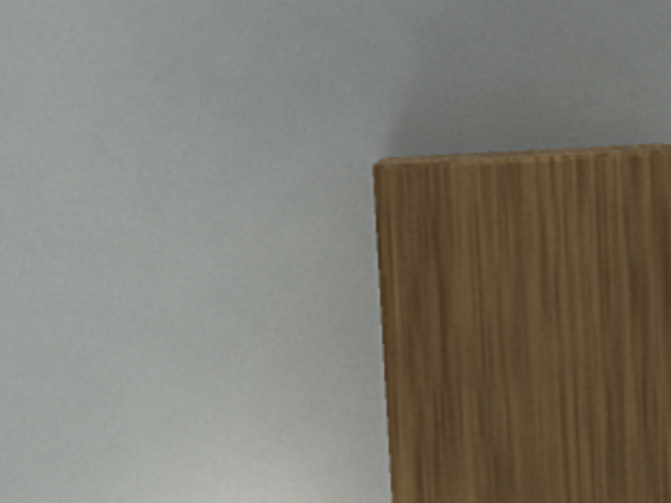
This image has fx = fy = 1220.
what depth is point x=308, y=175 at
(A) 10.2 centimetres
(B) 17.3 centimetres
(B)

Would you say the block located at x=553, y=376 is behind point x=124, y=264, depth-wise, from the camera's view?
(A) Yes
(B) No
(B)

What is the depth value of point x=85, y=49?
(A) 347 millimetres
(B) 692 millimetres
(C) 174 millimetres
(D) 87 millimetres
(C)

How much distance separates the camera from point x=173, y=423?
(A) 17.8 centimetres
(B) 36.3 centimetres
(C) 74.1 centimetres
(A)

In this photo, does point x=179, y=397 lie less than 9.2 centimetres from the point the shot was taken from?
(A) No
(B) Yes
(A)

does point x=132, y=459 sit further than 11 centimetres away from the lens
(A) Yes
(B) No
(A)

